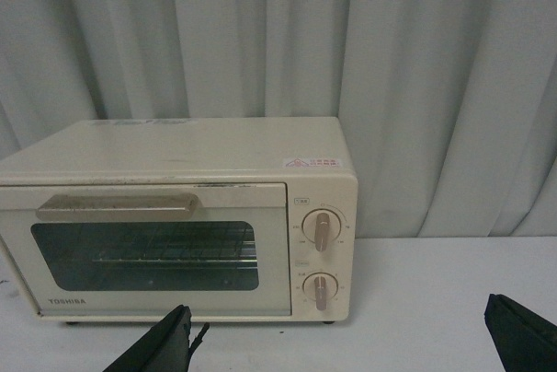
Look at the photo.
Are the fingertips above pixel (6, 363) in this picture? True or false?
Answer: True
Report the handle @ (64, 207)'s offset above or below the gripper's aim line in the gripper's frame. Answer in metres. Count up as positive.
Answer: -0.072
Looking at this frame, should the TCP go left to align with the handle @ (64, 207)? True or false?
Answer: True
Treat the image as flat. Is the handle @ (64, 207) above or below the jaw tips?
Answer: Above
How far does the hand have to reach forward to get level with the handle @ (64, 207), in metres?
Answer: 0.199
